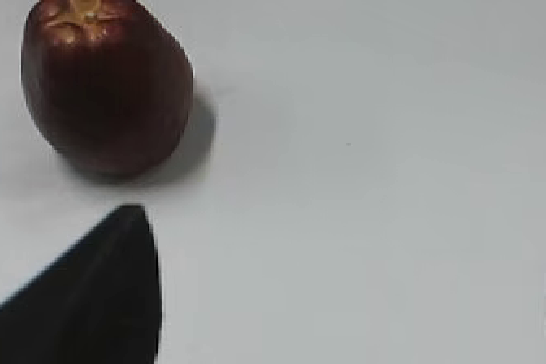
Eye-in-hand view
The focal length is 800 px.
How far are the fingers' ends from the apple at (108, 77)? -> 23.5 cm from the fingertips.
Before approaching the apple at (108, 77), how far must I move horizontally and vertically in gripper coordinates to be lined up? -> Shift 10.0 cm to the left and 5.4 cm down.
